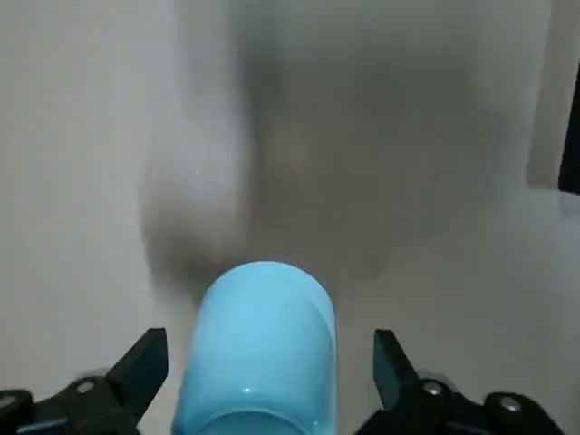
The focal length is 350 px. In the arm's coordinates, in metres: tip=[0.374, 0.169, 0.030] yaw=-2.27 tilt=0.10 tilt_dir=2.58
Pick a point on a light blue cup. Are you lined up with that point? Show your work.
Light blue cup: at (257, 349)
Going straight down, the gripper lands at: (273, 336)
Gap right in the picture ≈ -0.003 m
Gap up in the picture ≈ 0.012 m, ignoring height (the point only appears below the landing spot because of the viewpoint)
Picture right, in the arm's axes = (cos(yaw), sin(yaw)) = (cos(-2.27), sin(-2.27)) = (-0.644, -0.765)
Picture up, in the arm's axes = (-sin(yaw), cos(yaw)) = (0.765, -0.644)
Move = gap right × picture right + gap up × picture up = -0.003 × (-0.644, -0.765) + 0.012 × (0.765, -0.644) = (0.011, -0.005) m
Target = tip + move = (0.374, 0.169) + (0.011, -0.005) = (0.385, 0.164) m
Length of the move = √(0.011² + (-0.005)²) = 0.012 m
Lined up (within 0.02 m)? 0.012 < 0.02, so yes
